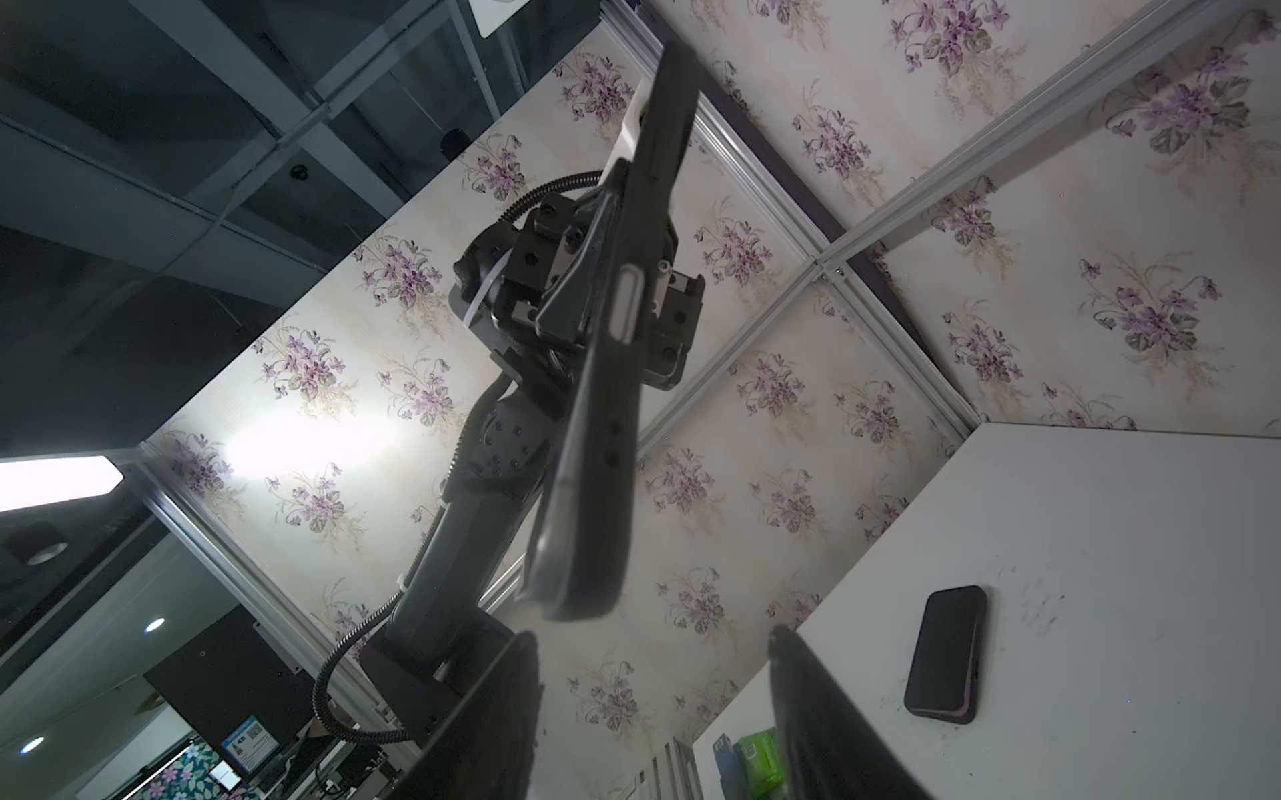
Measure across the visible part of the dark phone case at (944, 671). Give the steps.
Real span: about 15.0 cm
Opposite edges: (938, 719), (955, 588)
Apparent span = sqrt((955 - 938)^2 + (719 - 588)^2) = 132 px
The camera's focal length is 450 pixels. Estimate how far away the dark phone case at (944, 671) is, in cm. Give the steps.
Depth = focal length * real span / apparent span = 450 * 15.0 / 132 = 51.1 cm
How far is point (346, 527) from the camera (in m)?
0.733
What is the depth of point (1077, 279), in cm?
53.3
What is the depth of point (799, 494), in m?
0.812
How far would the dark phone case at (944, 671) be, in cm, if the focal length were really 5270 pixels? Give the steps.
Depth = focal length * real span / apparent span = 5270 * 15.0 / 132 = 598.9 cm
